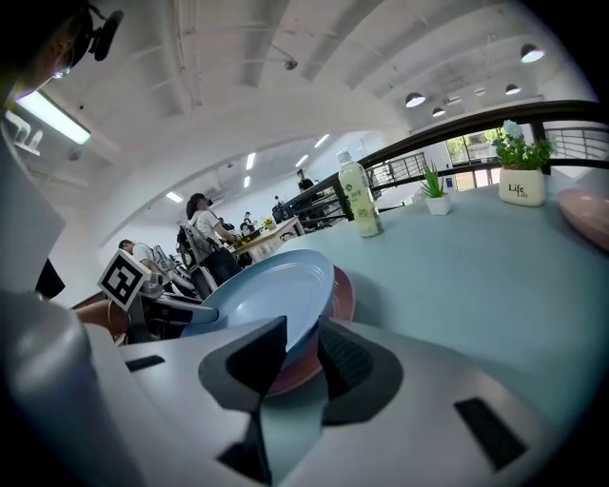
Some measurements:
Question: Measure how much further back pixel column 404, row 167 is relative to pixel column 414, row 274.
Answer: About 4.14 metres

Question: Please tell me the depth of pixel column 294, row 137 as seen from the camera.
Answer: About 2.46 metres

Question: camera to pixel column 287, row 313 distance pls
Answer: About 0.16 metres

